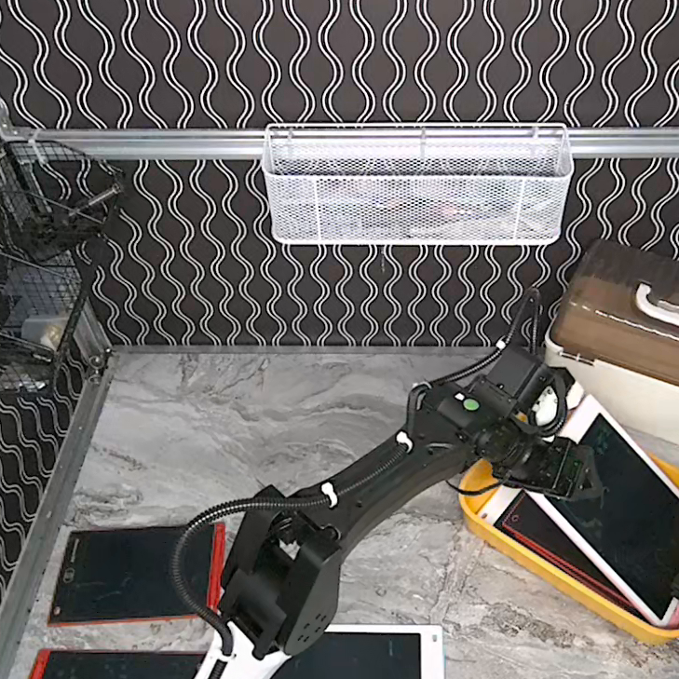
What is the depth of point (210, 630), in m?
0.908
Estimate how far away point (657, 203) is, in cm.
105.2
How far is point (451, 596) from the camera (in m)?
0.941
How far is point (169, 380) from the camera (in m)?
1.186
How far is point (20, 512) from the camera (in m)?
1.031
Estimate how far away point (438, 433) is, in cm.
66.5
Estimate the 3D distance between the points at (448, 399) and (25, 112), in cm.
71.8
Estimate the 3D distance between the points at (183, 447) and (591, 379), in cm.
64.3
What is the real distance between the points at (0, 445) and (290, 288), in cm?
50.0
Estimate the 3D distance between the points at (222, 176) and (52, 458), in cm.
53.0
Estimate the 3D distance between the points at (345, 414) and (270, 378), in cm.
15.1
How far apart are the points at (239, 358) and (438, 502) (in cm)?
44.2
